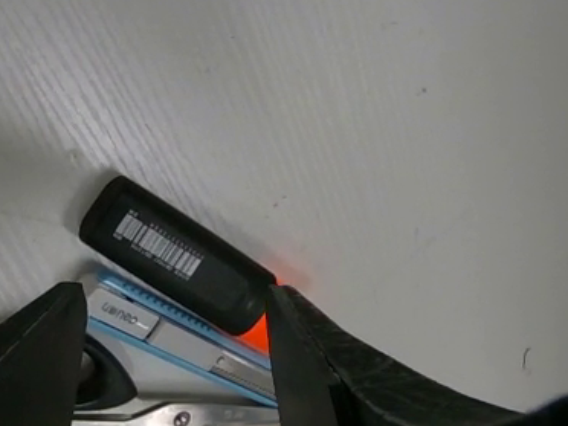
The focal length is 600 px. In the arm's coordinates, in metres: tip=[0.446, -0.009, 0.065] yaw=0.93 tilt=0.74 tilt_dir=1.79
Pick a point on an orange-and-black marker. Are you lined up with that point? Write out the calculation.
Orange-and-black marker: at (129, 225)
Going straight down, the gripper lands at: (110, 245)
Gap right in the picture ≈ 0.006 m
Gap up in the picture ≈ 0.006 m
Picture right, in the arm's axes = (cos(yaw), sin(yaw)) = (cos(0.93), sin(0.93)) = (0.598, 0.802)
Picture up, in the arm's axes = (-sin(yaw), cos(yaw)) = (-0.802, 0.598)
Move = gap right × picture right + gap up × picture up = 0.006 × (0.598, 0.802) + 0.006 × (-0.802, 0.598) = (-0.001, 0.008) m
New position = tip + move = (0.446, -0.009) + (-0.001, 0.008) = (0.445, -0.001) m
Distance to move = √((-0.001)² + 0.008²) = 0.008 m
Lined up (within 0.02 m)? 0.008 < 0.02, so yes
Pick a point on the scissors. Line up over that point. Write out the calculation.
Scissors: at (112, 416)
Going straight down, the gripper lands at: (110, 245)
Gap right in the picture ≈ 0.001 m
Gap up in the picture ≈ -0.070 m
Picture right, in the arm's axes = (cos(yaw), sin(yaw)) = (cos(0.93), sin(0.93)) = (0.598, 0.802)
Picture up, in the arm's axes = (-sin(yaw), cos(yaw)) = (-0.802, 0.598)
Move = gap right × picture right + gap up × picture up = 0.001 × (0.598, 0.802) + (-0.070) × (-0.802, 0.598) = (0.057, -0.041) m
New position = tip + move = (0.446, -0.009) + (0.057, -0.041) = (0.503, -0.050) m
Distance to move = √(0.057² + (-0.041)²) = 0.070 m
Lined up before the move (within 0.02 m)? 0.070 ≥ 0.02, so no
